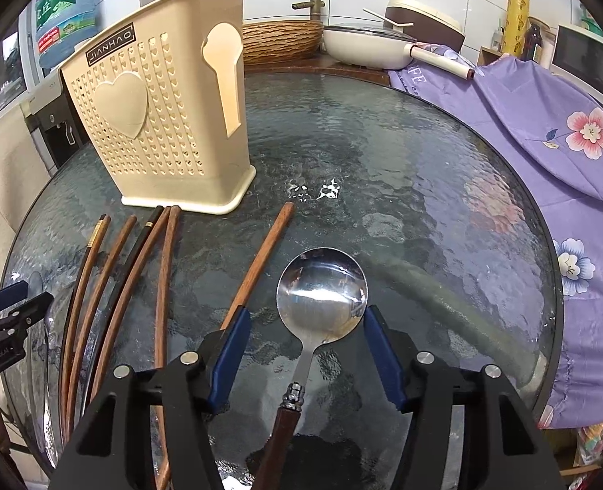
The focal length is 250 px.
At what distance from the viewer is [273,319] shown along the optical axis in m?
0.130

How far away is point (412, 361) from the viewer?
0.071 m

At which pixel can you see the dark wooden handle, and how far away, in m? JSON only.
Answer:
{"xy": [280, 433], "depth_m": 0.084}

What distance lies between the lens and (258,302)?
0.446 feet

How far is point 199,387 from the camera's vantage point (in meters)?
0.063

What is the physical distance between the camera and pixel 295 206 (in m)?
0.185

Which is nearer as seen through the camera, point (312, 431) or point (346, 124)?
point (312, 431)

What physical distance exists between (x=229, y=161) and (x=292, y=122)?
158 mm

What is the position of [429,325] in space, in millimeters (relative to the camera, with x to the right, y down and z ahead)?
(74, 47, 124)

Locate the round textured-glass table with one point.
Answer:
[446,196]

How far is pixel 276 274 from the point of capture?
0.148 meters

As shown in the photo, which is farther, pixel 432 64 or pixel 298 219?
pixel 432 64

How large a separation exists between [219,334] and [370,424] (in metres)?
0.084

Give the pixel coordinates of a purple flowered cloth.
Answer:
[546, 121]

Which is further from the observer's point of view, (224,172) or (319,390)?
(224,172)

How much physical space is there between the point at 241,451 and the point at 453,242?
0.193 meters

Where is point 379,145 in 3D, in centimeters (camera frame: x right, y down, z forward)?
(8.6, -11.0, 24.8)

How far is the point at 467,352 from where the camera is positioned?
4.37 inches

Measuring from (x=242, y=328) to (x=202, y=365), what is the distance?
3.0cm

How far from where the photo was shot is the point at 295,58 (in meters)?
0.601
